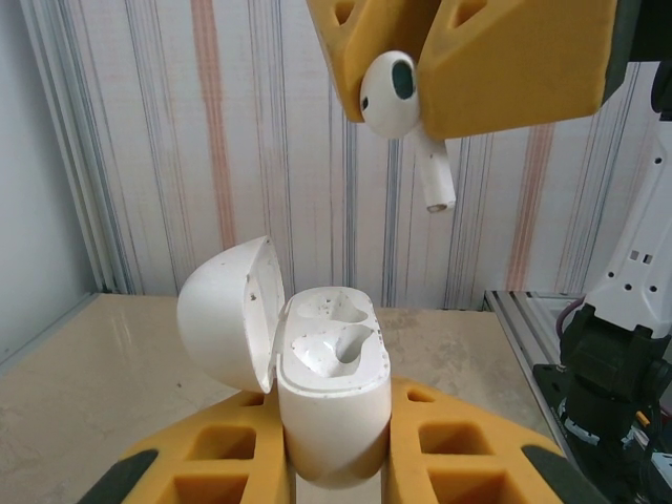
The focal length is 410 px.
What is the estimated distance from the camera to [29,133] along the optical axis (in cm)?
69.3

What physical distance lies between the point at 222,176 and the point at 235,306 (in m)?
0.69

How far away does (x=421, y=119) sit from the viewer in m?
0.08

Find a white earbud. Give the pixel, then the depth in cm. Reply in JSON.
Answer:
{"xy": [394, 95], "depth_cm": 7.2}

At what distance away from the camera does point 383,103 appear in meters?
0.07

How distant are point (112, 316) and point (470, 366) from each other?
0.58 meters

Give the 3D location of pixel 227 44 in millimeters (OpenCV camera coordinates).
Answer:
(-165, -324, 640)

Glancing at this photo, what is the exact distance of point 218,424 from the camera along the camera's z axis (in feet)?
0.23

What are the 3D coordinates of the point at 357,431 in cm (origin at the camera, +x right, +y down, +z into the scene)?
(0.4, 3.0, 6.9)

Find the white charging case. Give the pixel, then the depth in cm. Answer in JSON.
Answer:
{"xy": [331, 420], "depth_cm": 6.7}

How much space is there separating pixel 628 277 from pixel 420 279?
407mm

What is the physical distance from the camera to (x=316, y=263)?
771mm

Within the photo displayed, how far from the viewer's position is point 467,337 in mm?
627

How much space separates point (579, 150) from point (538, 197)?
9.2 cm

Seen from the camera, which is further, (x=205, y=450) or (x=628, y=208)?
(x=628, y=208)

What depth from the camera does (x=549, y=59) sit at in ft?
0.23

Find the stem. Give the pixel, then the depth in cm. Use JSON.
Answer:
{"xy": [436, 173], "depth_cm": 8.0}

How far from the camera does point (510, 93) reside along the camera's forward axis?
73 mm

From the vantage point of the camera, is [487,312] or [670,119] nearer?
[670,119]

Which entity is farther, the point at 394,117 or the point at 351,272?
the point at 351,272
